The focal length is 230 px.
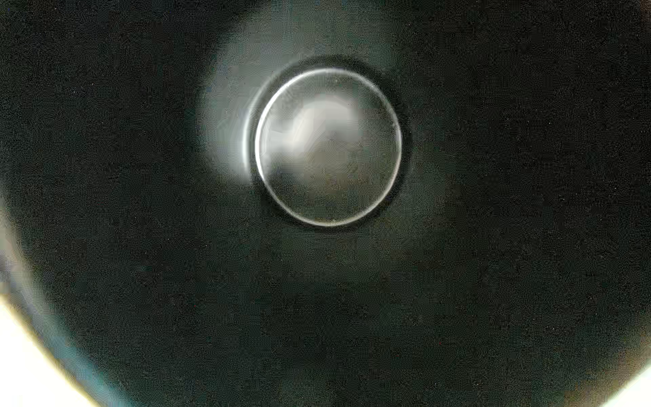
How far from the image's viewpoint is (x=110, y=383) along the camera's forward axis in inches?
2.25

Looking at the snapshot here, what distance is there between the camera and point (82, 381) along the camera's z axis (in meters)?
0.055

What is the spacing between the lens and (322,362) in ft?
0.299

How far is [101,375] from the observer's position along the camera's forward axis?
5.7 cm

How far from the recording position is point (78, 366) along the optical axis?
0.182 feet

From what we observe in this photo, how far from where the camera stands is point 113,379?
0.191 feet

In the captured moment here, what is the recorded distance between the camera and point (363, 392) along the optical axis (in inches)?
3.06

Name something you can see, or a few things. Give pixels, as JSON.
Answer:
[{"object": "black cup", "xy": [327, 148]}]
